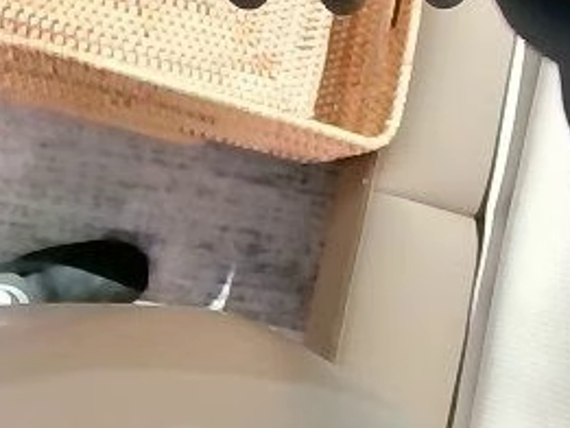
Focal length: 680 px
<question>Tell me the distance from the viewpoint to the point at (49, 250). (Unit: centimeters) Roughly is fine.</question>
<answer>About 58cm from the camera.</answer>
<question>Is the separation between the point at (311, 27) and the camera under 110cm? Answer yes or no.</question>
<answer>yes</answer>
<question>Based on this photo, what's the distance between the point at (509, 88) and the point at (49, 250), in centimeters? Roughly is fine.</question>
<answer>My estimate is 39cm.</answer>
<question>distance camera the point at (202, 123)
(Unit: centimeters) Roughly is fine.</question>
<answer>I'd estimate 47cm.</answer>
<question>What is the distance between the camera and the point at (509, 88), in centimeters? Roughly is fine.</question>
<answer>Somewhere near 44cm.</answer>
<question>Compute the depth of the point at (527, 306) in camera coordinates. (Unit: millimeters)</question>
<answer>400mm or so.</answer>
